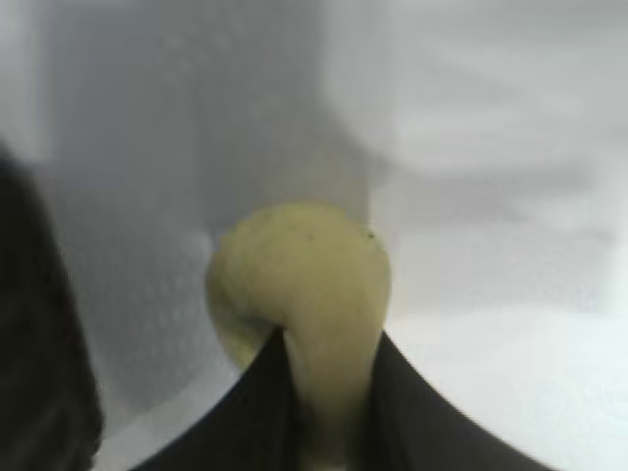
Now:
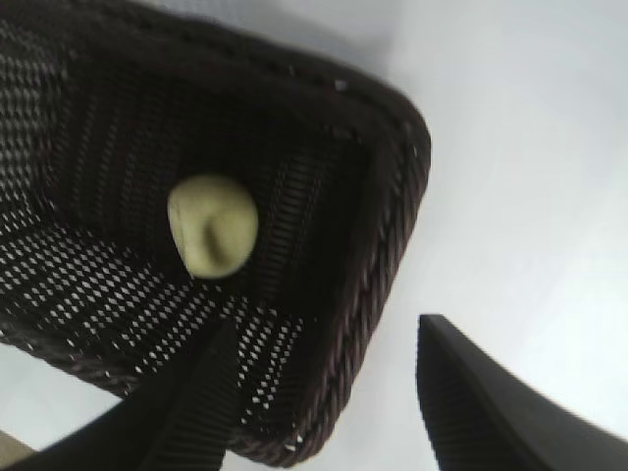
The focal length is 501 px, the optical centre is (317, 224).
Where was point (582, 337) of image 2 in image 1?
[446, 283]
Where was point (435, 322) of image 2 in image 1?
on the gripper
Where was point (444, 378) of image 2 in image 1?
on the gripper
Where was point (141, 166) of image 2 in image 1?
out of view
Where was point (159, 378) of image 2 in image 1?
on the gripper
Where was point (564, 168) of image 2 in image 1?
out of view
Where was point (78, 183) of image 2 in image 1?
out of view
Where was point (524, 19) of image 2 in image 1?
out of view
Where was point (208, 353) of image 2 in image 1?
on the gripper
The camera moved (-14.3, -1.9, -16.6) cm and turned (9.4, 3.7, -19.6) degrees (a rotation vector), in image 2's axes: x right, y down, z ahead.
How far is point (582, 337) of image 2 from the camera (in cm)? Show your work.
In image 1: (446, 283)
Lens distortion: small
Corrected for the turn = (446, 283) rotated by (-9.4, -3.7, 19.6) degrees = (375, 402)
Parallax in x = 375 − 582 = -207 px
Pixels from centre = 375 − 317 = 58 px
Depth = (focal length × move right − pixels from centre × move ahead) / parallax = (501 × (-14.3) − 58 × (-16.6)) / (-207) = (-7164.3 − (-962.8)) / (-207) = -6201.5 / (-207) = 30.0 cm
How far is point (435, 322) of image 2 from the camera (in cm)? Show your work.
In image 1: it moves with the camera, so can't triangulate
Estimated depth ≈ 11.1 cm
